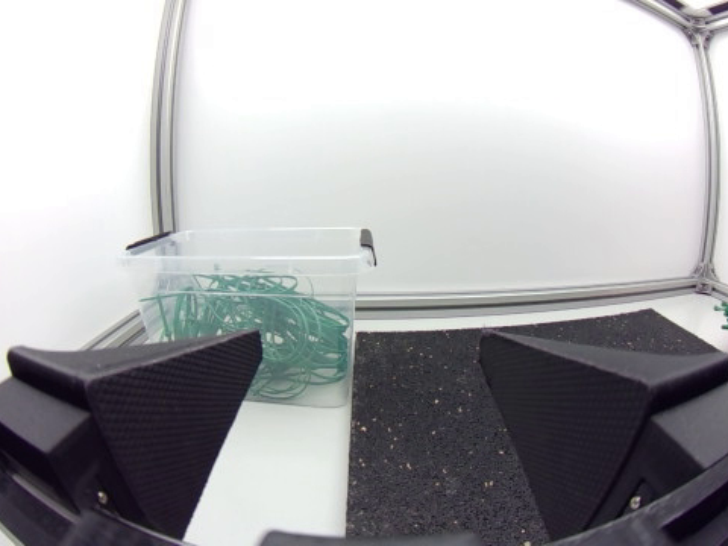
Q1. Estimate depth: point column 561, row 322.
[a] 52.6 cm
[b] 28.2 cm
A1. a

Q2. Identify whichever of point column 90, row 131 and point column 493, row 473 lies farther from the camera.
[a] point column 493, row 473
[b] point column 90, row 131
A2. b

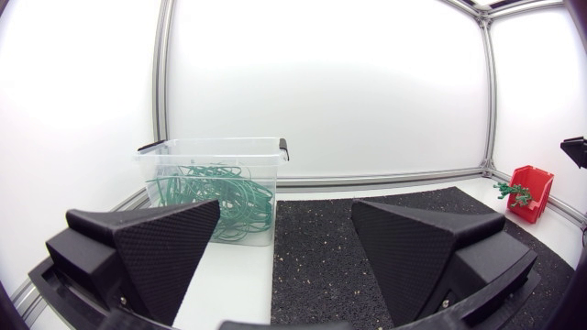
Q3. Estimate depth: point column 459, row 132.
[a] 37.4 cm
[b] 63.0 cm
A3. b

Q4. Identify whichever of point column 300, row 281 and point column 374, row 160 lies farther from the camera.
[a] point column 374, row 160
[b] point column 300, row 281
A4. a

